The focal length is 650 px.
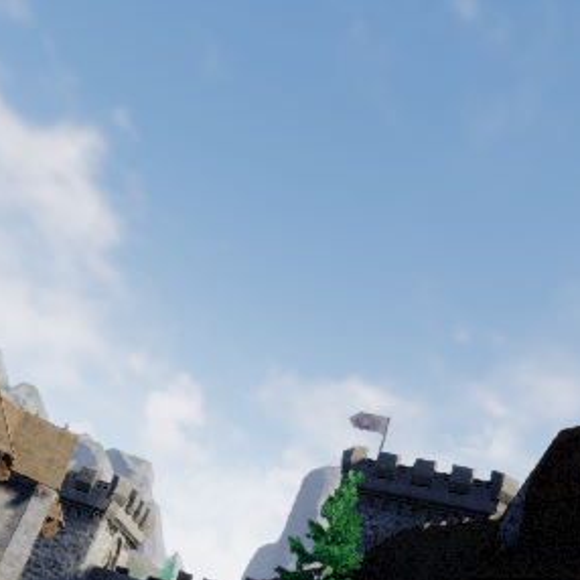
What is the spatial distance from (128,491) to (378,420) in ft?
65.8

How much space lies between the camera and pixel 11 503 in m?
26.9

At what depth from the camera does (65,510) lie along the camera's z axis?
47059 mm

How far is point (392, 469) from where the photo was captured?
144 ft

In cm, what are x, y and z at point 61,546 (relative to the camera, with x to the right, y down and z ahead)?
(-1737, 1961, 4537)

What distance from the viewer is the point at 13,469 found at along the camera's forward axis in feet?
88.7

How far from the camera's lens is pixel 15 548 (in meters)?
26.0

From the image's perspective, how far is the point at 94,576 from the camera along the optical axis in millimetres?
45422

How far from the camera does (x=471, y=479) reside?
138ft

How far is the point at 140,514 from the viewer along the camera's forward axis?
51.5m

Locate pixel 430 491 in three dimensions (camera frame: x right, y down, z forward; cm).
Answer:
(948, 1398, 4271)

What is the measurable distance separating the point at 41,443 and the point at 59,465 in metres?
1.45

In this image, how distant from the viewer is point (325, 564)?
2235 centimetres

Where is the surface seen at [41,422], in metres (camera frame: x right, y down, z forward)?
(-12.20, 6.67, 30.34)
